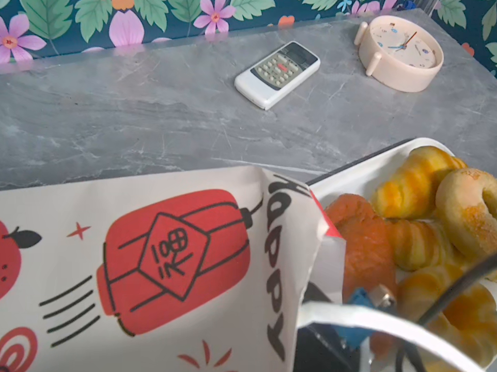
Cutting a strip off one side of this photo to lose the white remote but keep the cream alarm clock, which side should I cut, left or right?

left

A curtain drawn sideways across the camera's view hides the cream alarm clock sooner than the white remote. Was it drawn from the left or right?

right

